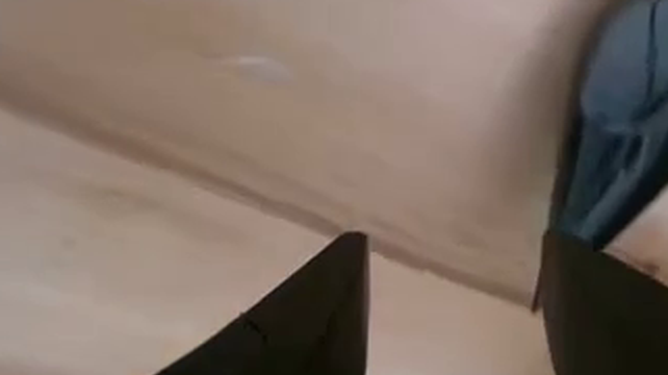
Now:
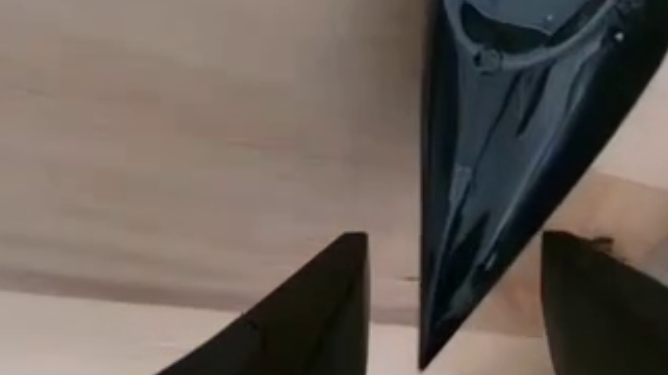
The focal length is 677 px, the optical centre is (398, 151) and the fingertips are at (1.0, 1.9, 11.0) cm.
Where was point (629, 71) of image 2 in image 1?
out of view
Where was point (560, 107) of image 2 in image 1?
[639, 160]
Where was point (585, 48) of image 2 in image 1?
[659, 125]
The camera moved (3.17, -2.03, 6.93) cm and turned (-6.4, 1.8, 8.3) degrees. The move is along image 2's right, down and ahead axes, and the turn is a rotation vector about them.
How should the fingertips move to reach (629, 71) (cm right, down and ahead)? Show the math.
In image 1: out of view, so can't triangulate
Estimated depth ≈ 11.7 cm
Right of the camera = (x − centre x) × depth ÷ focal length = (629 − 398) × 11.7 ÷ 677 = 4.0 cm
Down from the camera = (y − centre y) × depth ÷ focal length = (71 − 151) × 11.7 ÷ 677 = -1.4 cm
Offset = (right, down, depth) − fingertips = (4.0, -1.4, 11.7) − (1.0, 1.9, 11.0) = (3.0, -3.3, 0.7) cm
Between the fingers? no
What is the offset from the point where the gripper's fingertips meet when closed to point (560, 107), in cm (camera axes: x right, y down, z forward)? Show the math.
In image 1: (639, 160)
Lens distortion: small
With the camera's turn undone = (639, 160) rotated by (6.4, -1.8, -8.3) degrees = (610, 51)
Shift in y = 51 − 107 = -56 px
Pixels from centre = 51 − 151 = -100 px
Depth = (focal length × move down − pixels from centre × move ahead) ÷ shift = (677 × (-2.03) − (-100) × 6.93) ÷ (-56) = (-1374.31 − (-693)) ÷ (-56) = -681.31 ÷ (-56) = 12.2 cm
Right of the camera = (x − centre x) × depth ÷ focal length = (560 − 398) × 12.2 ÷ 677 = 2.9 cm
Down from the camera = (y − centre y) × depth ÷ focal length = (107 − 151) × 12.2 ÷ 677 = -0.8 cm
Offset = (right, down, depth) − fingertips = (2.9, -0.8, 12.2) − (1.0, 1.9, 11.0) = (1.9, -2.7, 1.2) cm
Between the fingers? no
